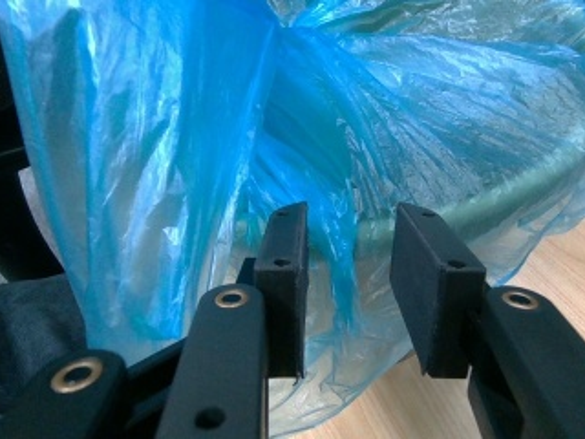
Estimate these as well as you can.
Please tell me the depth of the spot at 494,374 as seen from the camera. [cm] Maybe 6.4cm.
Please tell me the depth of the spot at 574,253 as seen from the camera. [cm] Maybe 30.7cm.
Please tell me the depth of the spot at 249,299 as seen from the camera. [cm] Maybe 7.0cm.
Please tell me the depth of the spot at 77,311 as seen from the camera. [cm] Maybe 37.7cm.
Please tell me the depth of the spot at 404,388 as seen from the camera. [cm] Maybe 26.9cm.
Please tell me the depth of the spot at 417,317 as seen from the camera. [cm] Maybe 8.4cm.
